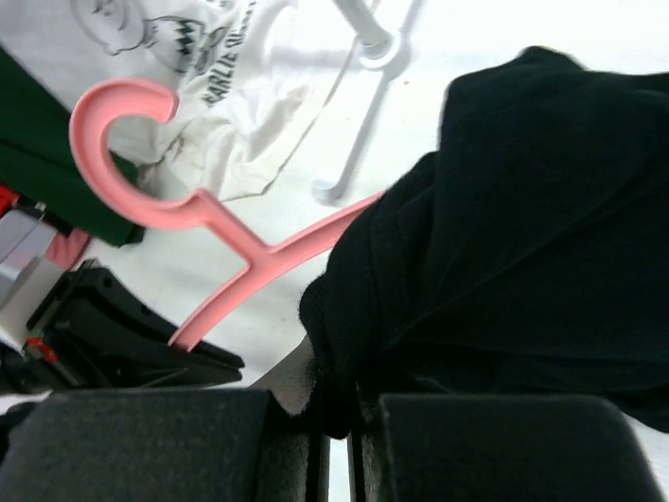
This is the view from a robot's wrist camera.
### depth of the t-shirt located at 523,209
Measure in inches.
Close to 6 inches.

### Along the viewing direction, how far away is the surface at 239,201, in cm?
Around 56 centimeters.

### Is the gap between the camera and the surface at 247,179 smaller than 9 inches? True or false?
false

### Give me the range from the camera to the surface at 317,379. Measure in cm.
The depth is 9 centimeters.

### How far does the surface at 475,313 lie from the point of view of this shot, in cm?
Close to 15 centimeters.

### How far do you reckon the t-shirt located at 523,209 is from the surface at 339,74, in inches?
The distance is about 17 inches.

